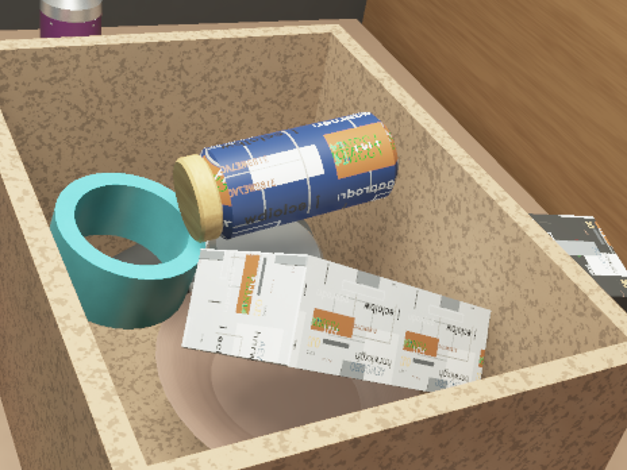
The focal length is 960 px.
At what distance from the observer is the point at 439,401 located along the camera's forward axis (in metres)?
0.459

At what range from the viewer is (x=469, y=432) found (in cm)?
47.5

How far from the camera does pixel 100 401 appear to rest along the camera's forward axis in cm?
42.5

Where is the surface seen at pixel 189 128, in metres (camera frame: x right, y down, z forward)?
(-0.099, -0.085, 0.771)

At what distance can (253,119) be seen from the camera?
0.793 meters

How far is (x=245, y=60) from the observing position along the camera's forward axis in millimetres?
754

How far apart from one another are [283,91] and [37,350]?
343 mm

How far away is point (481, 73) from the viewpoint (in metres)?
1.116

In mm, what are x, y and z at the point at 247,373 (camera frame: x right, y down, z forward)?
(-45, 95, 655)

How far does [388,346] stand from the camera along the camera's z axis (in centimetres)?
55.7

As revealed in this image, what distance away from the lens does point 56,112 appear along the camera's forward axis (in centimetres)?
71.0

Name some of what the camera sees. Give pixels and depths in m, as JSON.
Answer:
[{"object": "jar", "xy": [285, 176], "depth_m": 0.618}]
